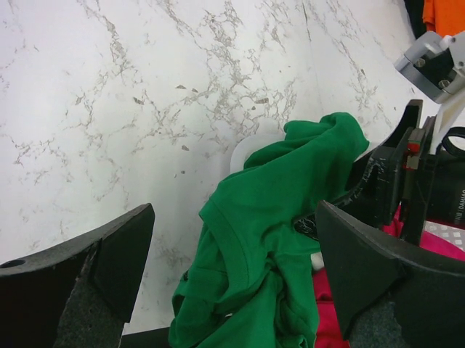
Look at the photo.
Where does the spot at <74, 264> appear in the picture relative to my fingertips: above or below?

below

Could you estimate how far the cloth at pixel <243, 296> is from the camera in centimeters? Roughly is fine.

about 23 centimetres

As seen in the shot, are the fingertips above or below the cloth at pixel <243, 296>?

above

